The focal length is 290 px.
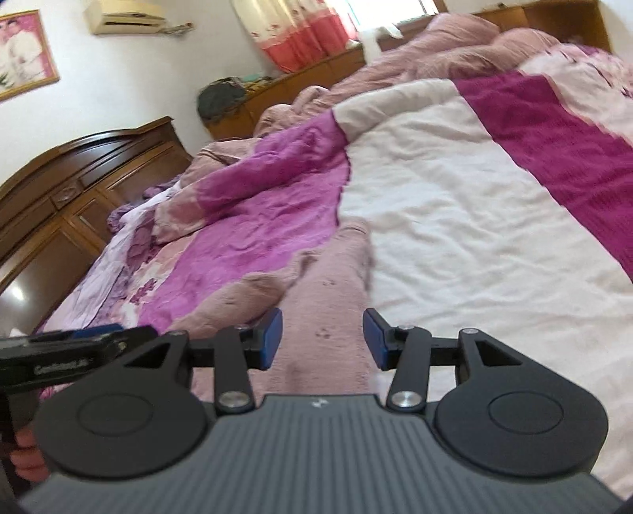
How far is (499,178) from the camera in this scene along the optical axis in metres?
0.316

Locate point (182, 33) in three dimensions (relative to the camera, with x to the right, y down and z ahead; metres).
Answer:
(-1.335, -2.031, 2.051)

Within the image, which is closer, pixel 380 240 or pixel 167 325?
pixel 380 240

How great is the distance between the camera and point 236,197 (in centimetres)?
65.4

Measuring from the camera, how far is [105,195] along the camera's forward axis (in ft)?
3.659

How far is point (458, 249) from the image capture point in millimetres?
267

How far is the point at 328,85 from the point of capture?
195.9cm

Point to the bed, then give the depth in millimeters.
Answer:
[454,221], 300 millimeters

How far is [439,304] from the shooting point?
0.227 metres

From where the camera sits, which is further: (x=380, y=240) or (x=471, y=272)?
(x=380, y=240)

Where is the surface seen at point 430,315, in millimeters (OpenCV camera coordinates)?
(89, 58, 222)

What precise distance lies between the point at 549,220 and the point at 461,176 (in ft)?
0.450

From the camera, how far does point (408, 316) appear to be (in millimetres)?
233

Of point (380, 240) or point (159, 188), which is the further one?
point (159, 188)

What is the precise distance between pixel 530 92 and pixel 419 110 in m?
0.237

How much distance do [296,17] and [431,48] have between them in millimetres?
1675

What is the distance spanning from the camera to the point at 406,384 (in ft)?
0.204

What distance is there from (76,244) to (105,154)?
617 millimetres
